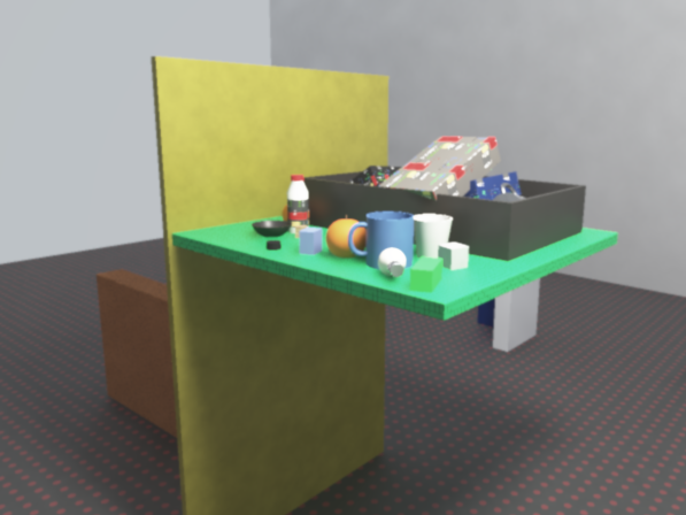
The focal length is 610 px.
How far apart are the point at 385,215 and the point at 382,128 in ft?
2.663

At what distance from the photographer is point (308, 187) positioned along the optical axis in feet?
5.089

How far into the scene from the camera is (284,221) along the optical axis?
1.478m

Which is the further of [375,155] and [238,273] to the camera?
[375,155]

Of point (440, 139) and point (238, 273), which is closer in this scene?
point (440, 139)

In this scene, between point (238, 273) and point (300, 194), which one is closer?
point (300, 194)

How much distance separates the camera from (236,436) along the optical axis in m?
1.727

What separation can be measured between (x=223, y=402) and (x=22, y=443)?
45.51 inches

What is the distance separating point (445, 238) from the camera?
1204 mm

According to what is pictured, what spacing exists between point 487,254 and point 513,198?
0.508 feet

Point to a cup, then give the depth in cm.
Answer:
(430,233), 119.1 cm

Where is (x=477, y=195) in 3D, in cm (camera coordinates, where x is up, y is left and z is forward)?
(14.1, -30.5, 135.4)

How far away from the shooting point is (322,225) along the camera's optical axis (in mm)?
1542

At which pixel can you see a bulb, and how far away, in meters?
(392, 262), 1.055 meters

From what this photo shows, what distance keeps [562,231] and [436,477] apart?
3.563ft

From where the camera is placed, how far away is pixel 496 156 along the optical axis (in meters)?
1.415

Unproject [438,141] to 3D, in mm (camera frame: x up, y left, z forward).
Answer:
(291, -239, 1498)

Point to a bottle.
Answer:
(297, 202)

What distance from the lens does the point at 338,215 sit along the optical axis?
149.7 centimetres

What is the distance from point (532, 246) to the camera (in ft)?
4.178
